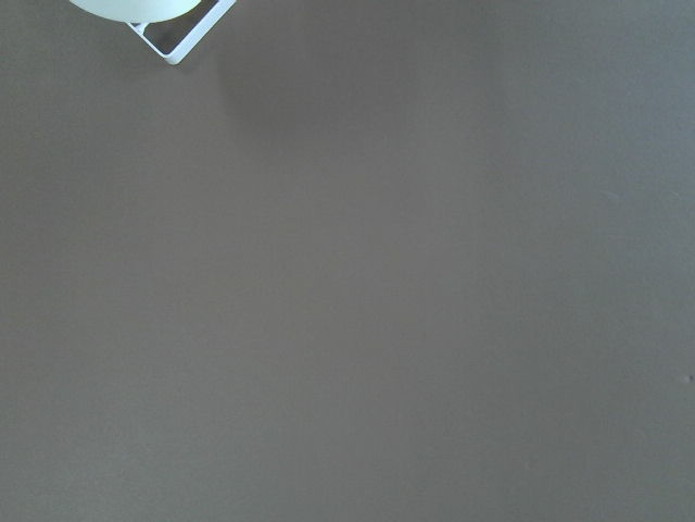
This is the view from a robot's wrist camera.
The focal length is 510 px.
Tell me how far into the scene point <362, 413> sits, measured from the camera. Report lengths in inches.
I'd say 13.5 inches.

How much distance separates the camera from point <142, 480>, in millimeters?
It's 342 millimeters away.

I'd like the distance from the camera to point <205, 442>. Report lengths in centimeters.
It's roughly 34.1 centimeters from the lens.

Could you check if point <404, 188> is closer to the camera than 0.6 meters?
Yes.

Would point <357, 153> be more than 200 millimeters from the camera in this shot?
Yes.

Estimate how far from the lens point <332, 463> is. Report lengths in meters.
Roughly 0.344 meters from the viewpoint.

